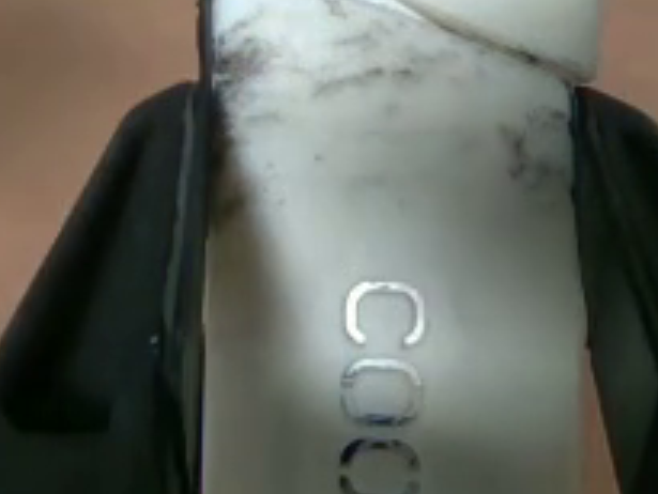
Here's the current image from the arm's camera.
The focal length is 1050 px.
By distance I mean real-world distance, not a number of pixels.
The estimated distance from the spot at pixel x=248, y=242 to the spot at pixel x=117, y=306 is 3.1 centimeters.
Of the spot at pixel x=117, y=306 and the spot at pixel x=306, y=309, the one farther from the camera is the spot at pixel x=306, y=309.
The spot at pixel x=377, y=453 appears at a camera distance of 12.5 centimeters.
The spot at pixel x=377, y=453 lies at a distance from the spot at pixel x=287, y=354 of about 1.5 centimeters.
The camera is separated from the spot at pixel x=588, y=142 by 12.0 centimeters.
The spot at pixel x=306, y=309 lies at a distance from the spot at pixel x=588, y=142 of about 3.8 centimeters.
